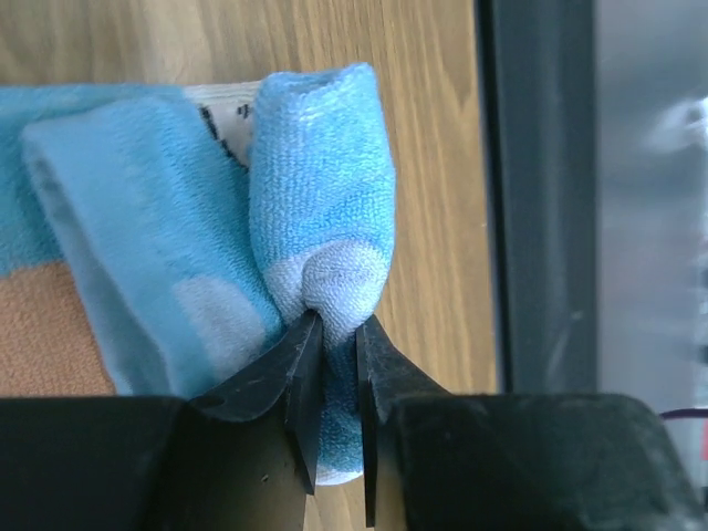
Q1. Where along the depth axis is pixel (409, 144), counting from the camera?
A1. roughly 0.188 m

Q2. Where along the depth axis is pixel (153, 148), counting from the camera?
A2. roughly 0.104 m

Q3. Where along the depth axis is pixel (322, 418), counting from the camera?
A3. roughly 0.128 m

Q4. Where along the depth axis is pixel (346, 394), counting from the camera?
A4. roughly 0.126 m

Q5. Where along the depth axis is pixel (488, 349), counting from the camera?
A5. roughly 0.246 m

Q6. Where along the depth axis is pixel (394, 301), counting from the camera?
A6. roughly 0.190 m

